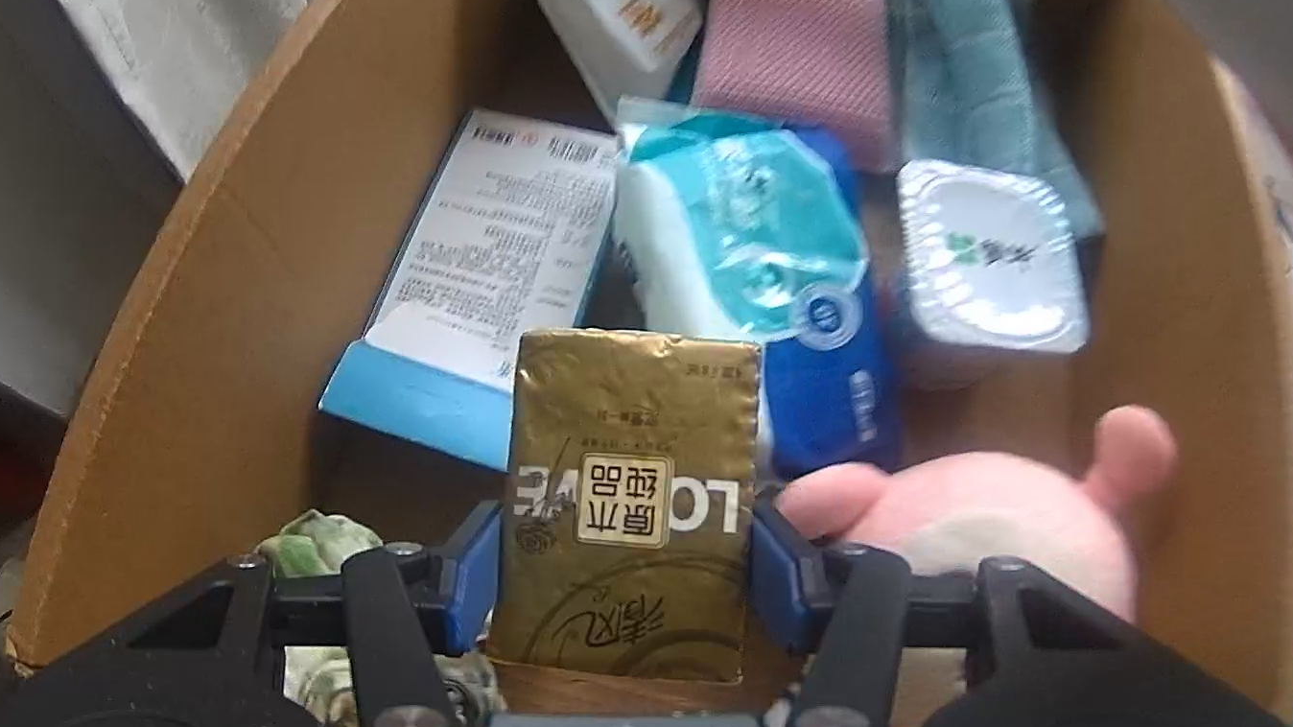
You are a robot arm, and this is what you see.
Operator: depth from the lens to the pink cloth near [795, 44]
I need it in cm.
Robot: 27
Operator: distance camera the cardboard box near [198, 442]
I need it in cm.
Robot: 16
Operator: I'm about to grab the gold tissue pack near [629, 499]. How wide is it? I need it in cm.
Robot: 5
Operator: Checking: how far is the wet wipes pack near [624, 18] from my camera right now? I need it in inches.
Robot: 10
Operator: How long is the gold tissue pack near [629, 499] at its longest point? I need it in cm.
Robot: 7
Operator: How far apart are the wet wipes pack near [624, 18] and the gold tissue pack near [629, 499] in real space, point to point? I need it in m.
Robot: 0.21
